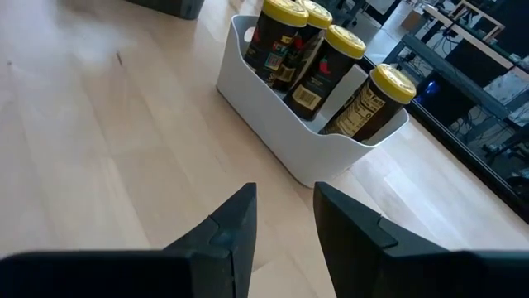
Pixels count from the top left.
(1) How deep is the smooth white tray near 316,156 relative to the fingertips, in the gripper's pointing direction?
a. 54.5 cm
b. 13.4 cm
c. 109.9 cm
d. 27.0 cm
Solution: b
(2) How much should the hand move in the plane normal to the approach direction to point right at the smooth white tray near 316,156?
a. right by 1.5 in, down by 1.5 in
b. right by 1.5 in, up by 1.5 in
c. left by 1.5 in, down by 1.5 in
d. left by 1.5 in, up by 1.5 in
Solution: a
